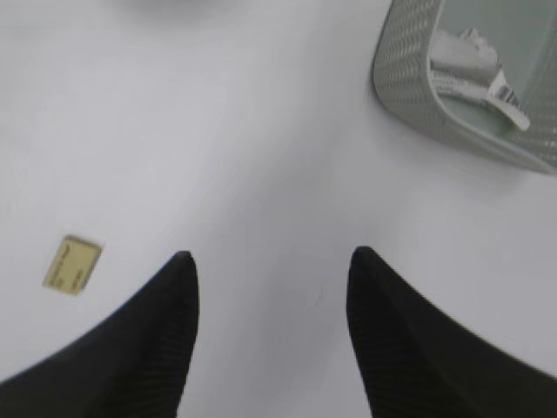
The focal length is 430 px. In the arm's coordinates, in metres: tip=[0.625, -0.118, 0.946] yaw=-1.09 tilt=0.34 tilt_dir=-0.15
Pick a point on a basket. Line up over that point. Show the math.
Basket: at (519, 26)
Spot straight below the gripper: (220, 192)
Gap right in the image ≈ 0.222 m
Gap up in the image ≈ 0.117 m
Image right, in the arm's axes = (cos(yaw), sin(yaw)) = (cos(-1.09), sin(-1.09)) = (0.462, -0.887)
Image up, in the arm's axes = (-sin(yaw), cos(yaw)) = (0.887, 0.462)
Move = gap right × image right + gap up × image up = 0.222 × (0.462, -0.887) + 0.117 × (0.887, 0.462) = (0.206, -0.143) m
Goal = tip + move = (0.625, -0.118) + (0.206, -0.143) = (0.831, -0.261) m
Length of the move = √(0.206² + (-0.143)²) = 0.251 m
Lined up before moving (within 0.02 m)? 0.251 ≥ 0.02, so no
